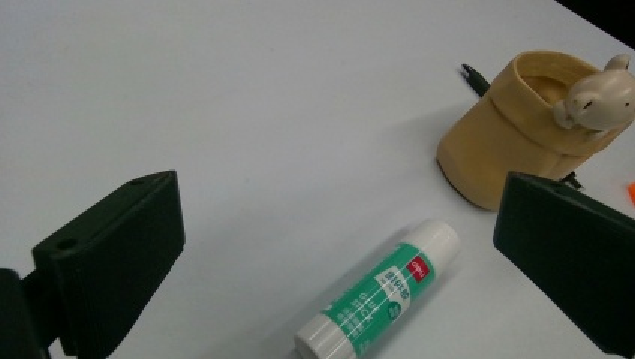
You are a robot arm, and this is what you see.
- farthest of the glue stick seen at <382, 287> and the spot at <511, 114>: the spot at <511, 114>
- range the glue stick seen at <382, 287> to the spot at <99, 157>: 6.8 inches
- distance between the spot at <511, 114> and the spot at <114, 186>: 8.7 inches
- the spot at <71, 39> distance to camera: 9.4 inches
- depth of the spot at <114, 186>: 7.0 inches
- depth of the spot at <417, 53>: 12.5 inches
